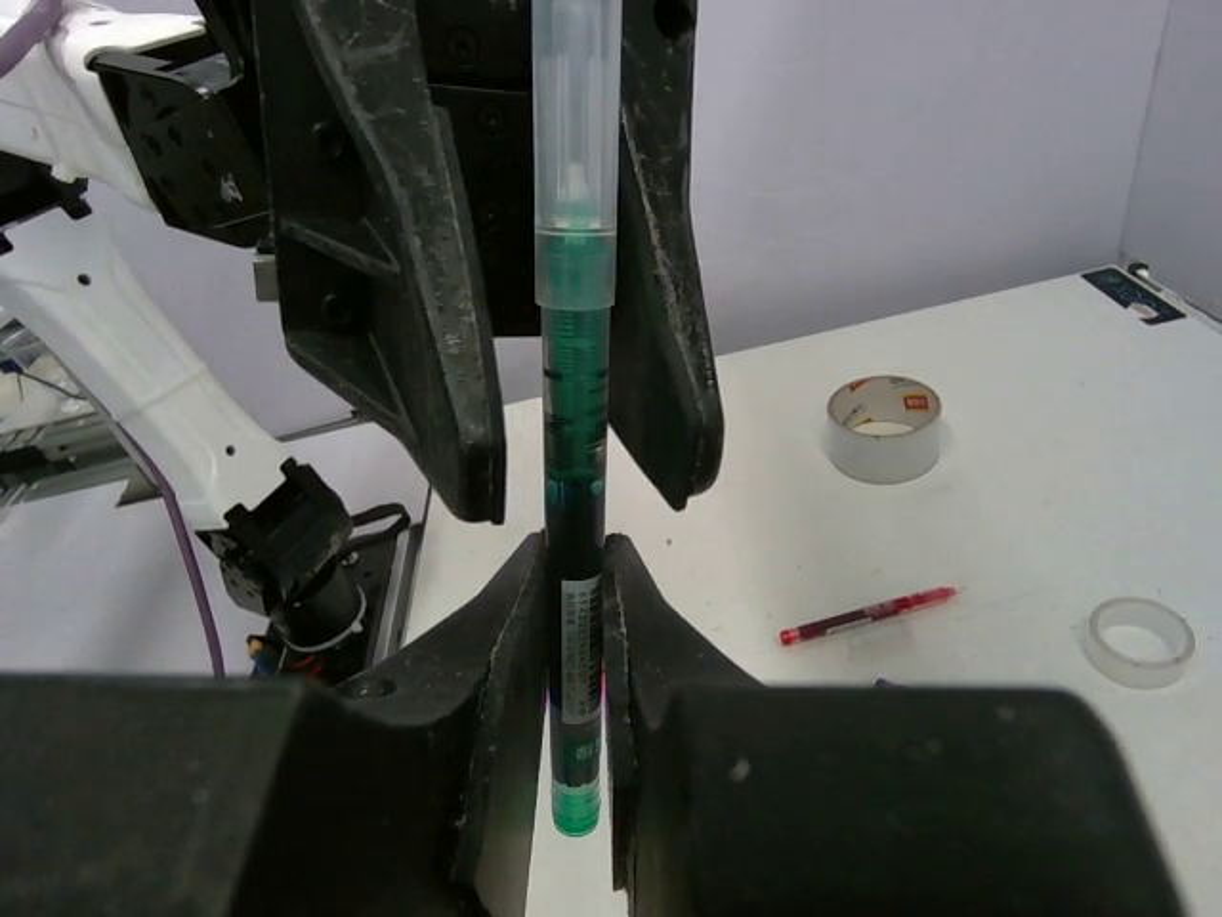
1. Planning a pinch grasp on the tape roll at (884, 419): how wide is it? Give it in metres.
0.079 m
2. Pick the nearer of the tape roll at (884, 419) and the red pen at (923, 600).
the red pen
